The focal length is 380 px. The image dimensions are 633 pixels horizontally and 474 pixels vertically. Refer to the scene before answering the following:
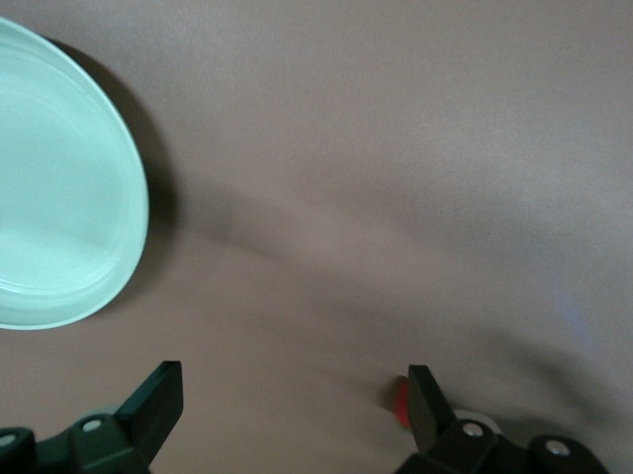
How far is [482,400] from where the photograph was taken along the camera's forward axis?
0.312 m

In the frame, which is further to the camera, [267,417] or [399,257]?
[267,417]

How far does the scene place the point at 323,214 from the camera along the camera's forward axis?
264 millimetres

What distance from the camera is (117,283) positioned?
0.256 meters

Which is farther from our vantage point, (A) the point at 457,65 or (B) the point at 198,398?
(B) the point at 198,398

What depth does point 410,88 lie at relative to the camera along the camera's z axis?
23.9 cm

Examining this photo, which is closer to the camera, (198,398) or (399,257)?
(399,257)

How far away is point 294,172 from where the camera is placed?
0.839 ft

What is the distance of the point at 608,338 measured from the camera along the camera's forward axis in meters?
0.293

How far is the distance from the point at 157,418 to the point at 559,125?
27.4 centimetres

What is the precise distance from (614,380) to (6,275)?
1.548ft

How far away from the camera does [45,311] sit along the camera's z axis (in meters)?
0.270

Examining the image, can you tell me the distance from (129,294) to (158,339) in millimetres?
42

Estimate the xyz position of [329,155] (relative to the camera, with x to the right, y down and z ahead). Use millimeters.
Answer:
(7, -56, 252)

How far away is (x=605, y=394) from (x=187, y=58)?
401mm

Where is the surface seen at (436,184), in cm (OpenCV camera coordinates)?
(7.9, -3.8, 25.7)

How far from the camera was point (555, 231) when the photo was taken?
0.266m
